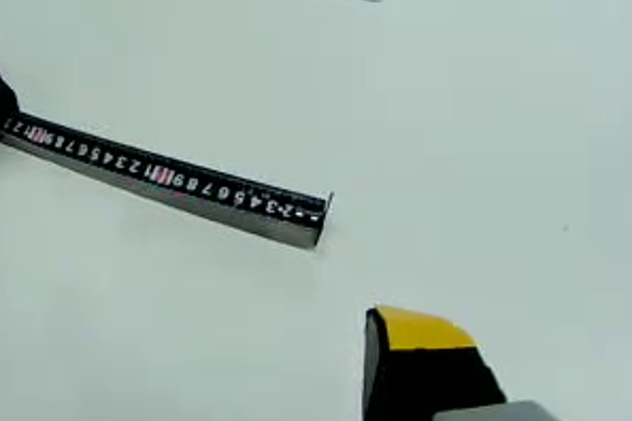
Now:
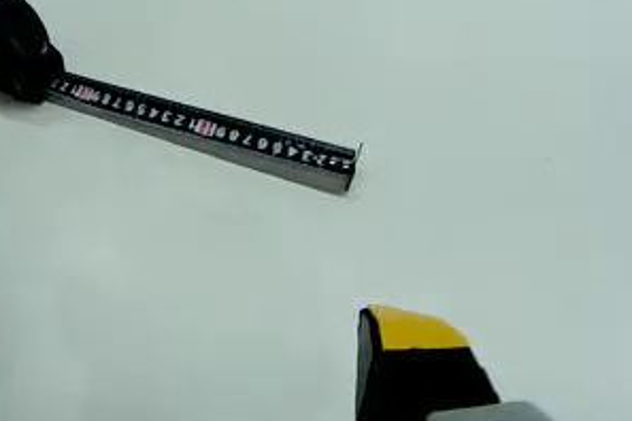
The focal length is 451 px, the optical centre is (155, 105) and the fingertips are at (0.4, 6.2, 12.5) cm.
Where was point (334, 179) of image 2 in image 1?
[302, 232]
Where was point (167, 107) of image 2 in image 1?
[121, 152]
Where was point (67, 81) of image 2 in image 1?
[20, 122]
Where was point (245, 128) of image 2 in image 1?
[205, 176]
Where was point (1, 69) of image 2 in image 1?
out of view
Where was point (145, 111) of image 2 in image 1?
[99, 156]
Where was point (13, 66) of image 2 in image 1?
out of view
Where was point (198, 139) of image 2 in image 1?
[155, 188]
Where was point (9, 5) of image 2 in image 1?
out of view
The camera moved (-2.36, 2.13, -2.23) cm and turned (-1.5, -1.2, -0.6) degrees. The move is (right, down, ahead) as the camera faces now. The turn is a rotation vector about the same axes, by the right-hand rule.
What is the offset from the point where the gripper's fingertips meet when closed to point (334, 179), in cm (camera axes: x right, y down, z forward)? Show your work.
In image 1: (302, 232)
Lens distortion: too large to triangulate
Depth ≈ 26.2 cm
Right of the camera ≈ 11.1 cm
Down from the camera ≈ 4.6 cm
Offset = (right, down, depth) − fingertips = (11.1, 4.6, 26.2) − (0.4, 6.2, 12.5) = (10.7, -1.6, 13.7) cm
Between the fingers? no
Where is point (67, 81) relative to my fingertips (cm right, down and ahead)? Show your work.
In image 1: (20, 122)
Lens distortion: small
Corrected for the turn = (20, 122) rotated by (1.5, 1.2, 0.6) degrees = (30, 109)
Shift in x = 30 − 67 = -37 px
Pixels from centre = 30 − 155 = -125 px
Depth = (focal length × move right − pixels from centre × move ahead) / shift = (451 × (-2.36) − (-125) × (-2.23)) / (-37) = (-1064.36 − 278.75) / (-37) = -1343.11 / (-37) = 36.3 cm
Right of the camera = (x − centre x) × depth / focal length = (67 − 155) × 36.3 / 451 = -7.1 cm
Down from the camera = (y − centre y) × depth / focal length = (81 − 105) × 36.3 / 451 = -1.9 cm
Offset = (right, down, depth) − fingertips = (-7.1, -1.9, 36.3) − (0.4, 6.2, 12.5) = (-7.5, -8.1, 23.8) cm
Between the fingers? no
